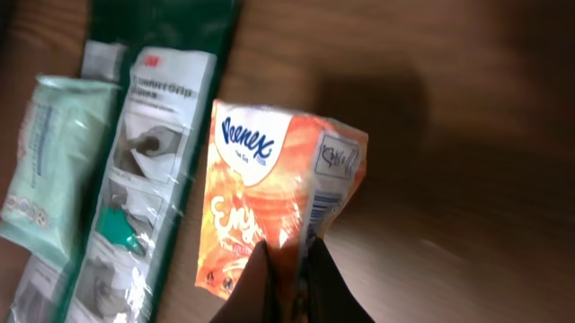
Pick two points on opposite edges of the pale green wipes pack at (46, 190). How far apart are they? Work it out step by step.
Real span ≈ 13.1 cm
Edge pixels: (30, 250), (78, 80)
Apparent span = √((78 − 30)² + (250 − 80)²) = 177 px
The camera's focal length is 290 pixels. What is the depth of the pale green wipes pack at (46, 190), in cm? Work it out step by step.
Distance from the camera = focal length × real span ÷ apparent span = 290 × 13.1 ÷ 177 = 21.5 cm
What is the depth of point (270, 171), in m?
0.082
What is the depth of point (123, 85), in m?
0.214
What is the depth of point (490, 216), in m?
0.138
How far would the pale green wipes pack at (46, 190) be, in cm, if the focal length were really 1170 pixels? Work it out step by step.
Distance from the camera = focal length × real span ÷ apparent span = 1170 × 13.1 ÷ 177 = 86.6 cm
